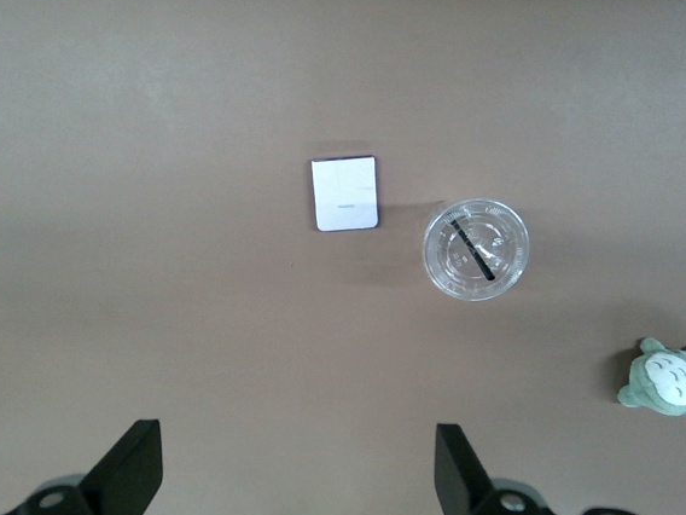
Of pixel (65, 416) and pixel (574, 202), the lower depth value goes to pixel (574, 202).
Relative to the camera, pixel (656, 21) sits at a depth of 51.9 centimetres.
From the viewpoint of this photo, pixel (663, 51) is 52.6 centimetres away.
